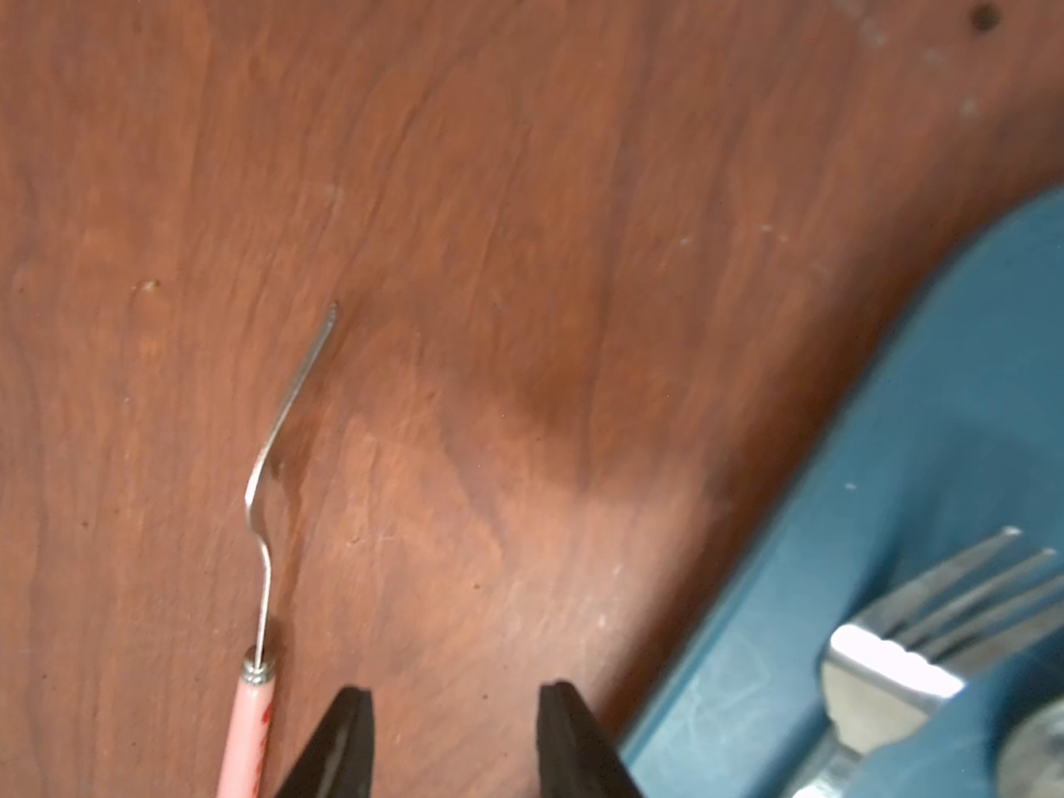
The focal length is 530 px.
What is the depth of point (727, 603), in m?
0.119
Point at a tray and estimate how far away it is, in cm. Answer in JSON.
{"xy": [1039, 409], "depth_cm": 9.8}
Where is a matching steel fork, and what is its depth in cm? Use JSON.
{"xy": [902, 657], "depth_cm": 11.0}
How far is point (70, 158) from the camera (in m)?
0.132
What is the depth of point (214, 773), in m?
0.175
